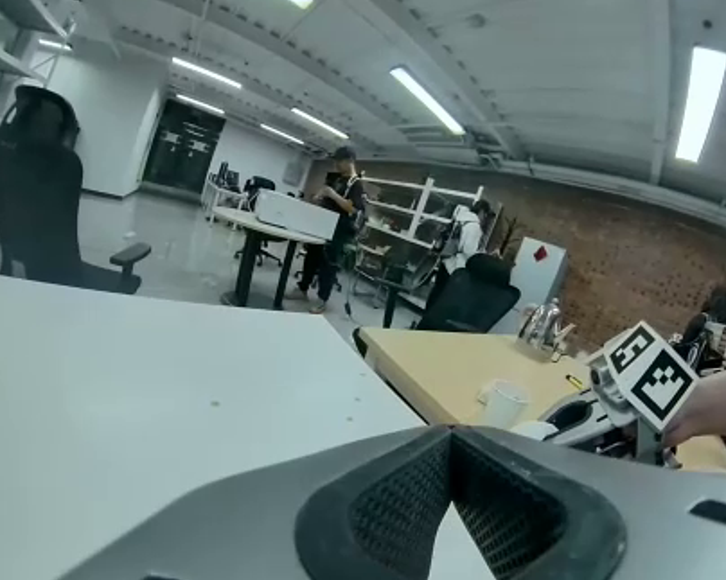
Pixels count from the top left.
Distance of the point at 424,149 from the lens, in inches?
167.7 inches

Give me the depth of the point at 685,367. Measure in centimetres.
12.5 centimetres

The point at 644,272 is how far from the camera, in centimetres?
194.6 centimetres

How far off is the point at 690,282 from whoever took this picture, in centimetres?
151.1 centimetres

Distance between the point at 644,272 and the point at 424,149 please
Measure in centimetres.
379.2 centimetres

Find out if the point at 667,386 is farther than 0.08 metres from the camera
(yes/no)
yes

